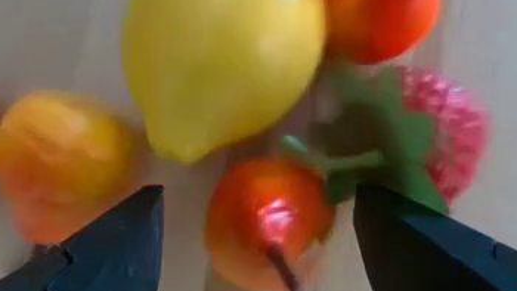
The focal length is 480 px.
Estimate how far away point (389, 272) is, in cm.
8.9
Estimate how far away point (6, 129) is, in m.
0.102
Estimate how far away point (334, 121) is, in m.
0.109
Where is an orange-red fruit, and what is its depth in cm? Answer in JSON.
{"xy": [269, 211], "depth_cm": 9.5}
